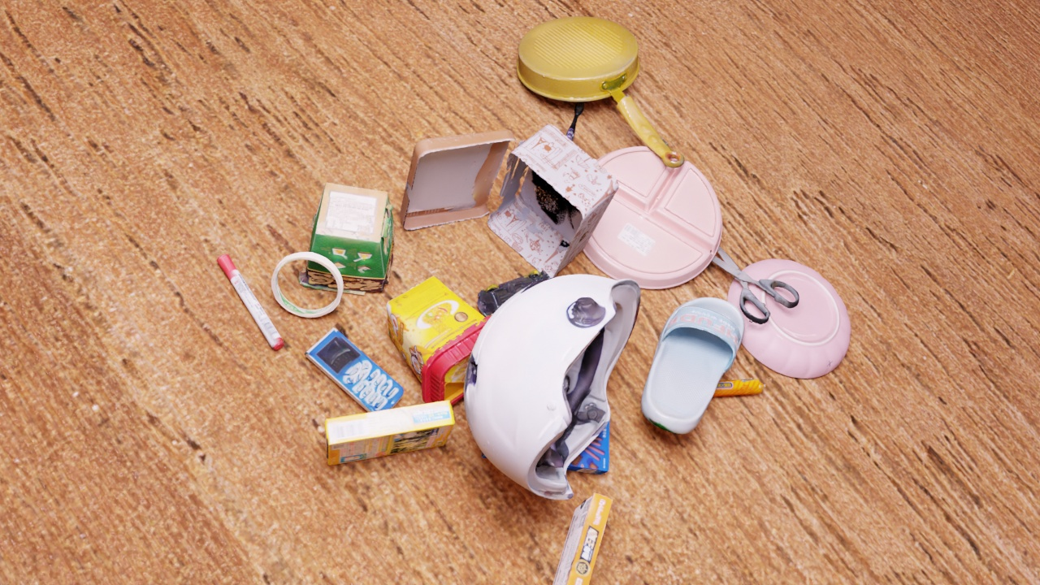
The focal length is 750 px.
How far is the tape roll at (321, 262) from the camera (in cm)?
91.8
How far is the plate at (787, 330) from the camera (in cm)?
108.2
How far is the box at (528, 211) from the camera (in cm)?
98.6
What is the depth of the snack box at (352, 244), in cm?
94.9
